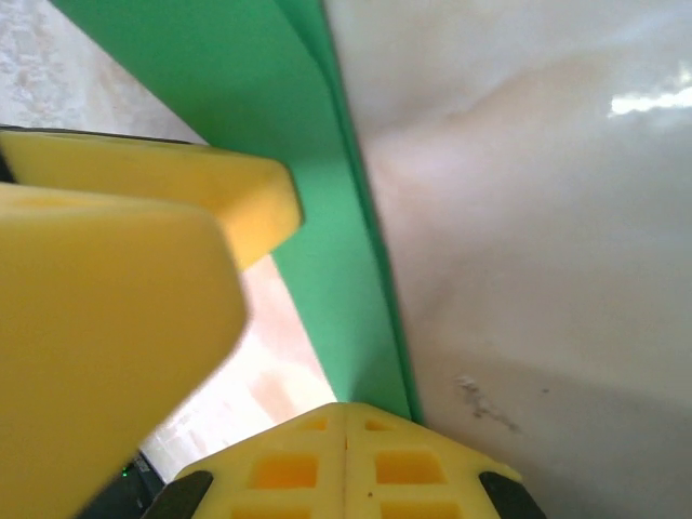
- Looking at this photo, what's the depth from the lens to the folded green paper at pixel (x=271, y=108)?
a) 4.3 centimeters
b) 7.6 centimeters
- b
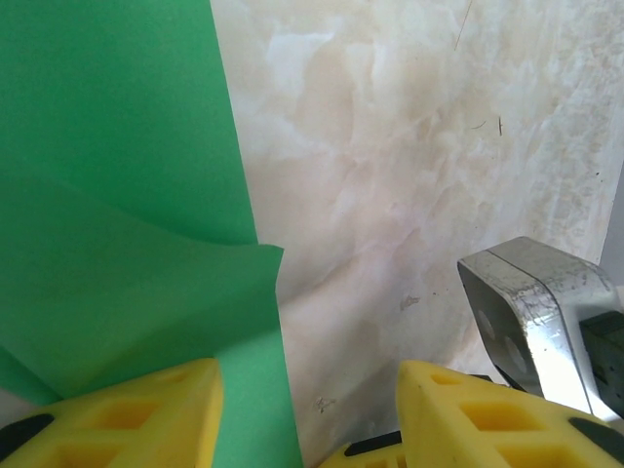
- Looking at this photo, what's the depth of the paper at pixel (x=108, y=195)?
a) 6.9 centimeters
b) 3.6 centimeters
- a
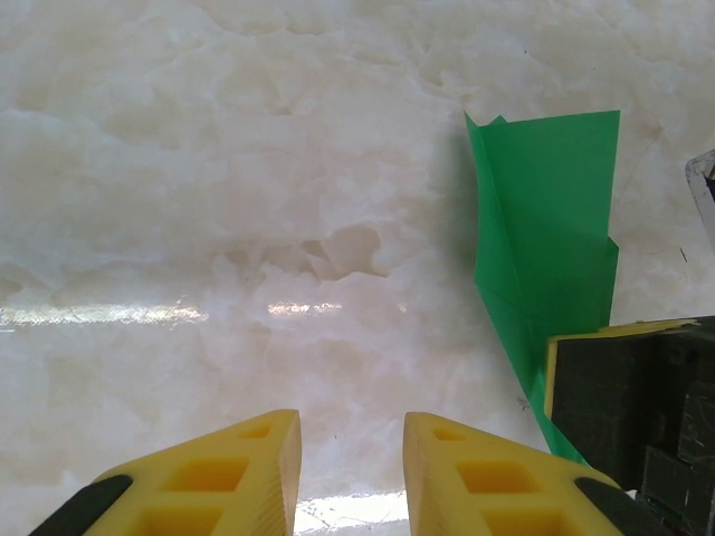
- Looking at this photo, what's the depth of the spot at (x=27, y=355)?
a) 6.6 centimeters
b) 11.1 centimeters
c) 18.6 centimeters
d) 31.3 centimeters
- c
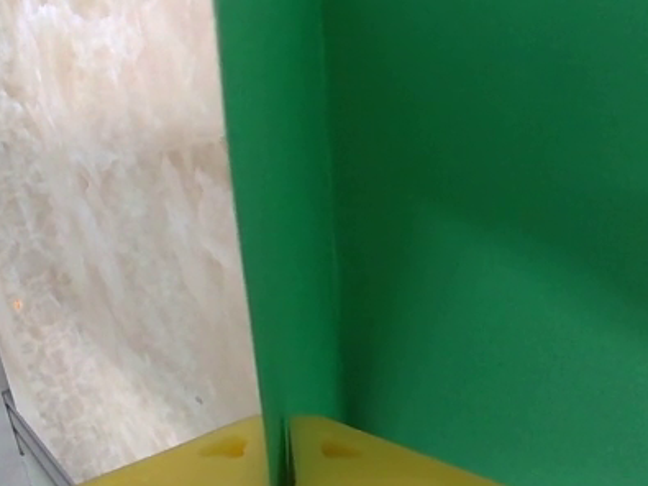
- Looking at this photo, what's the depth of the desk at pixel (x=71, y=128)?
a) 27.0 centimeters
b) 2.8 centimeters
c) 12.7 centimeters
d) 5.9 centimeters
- a
